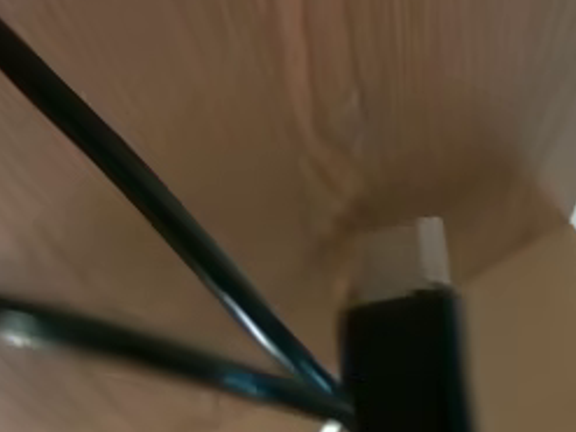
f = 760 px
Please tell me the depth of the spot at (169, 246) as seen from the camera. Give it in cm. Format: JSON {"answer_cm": 54.9}
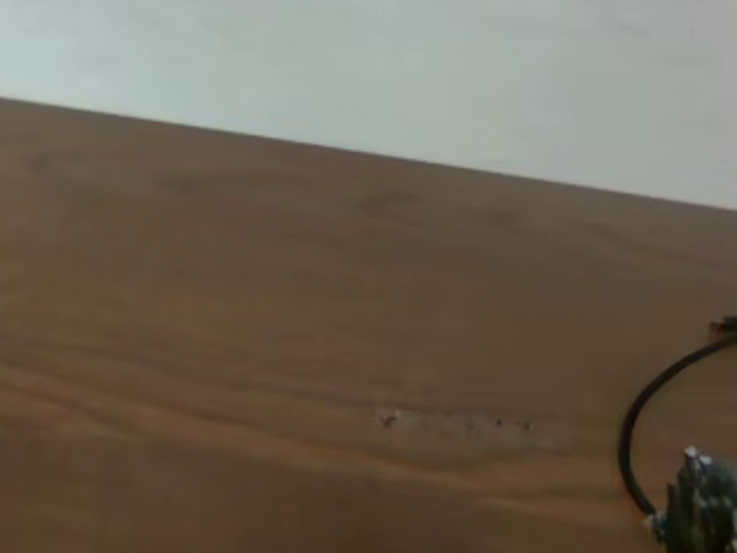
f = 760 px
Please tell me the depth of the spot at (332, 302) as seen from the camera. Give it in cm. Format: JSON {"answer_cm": 42.7}
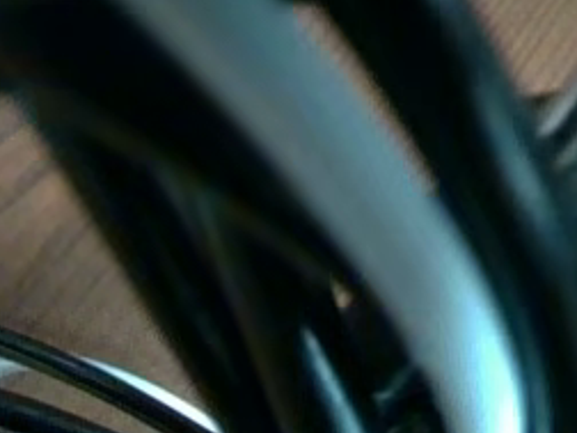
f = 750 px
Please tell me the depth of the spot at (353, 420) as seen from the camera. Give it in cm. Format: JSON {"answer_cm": 6.5}
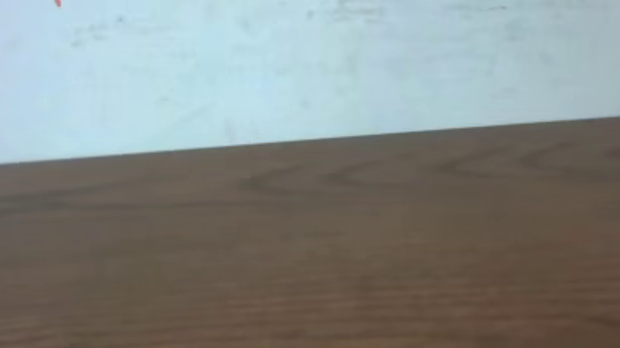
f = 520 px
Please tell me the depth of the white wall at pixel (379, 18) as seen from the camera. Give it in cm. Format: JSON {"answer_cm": 56.7}
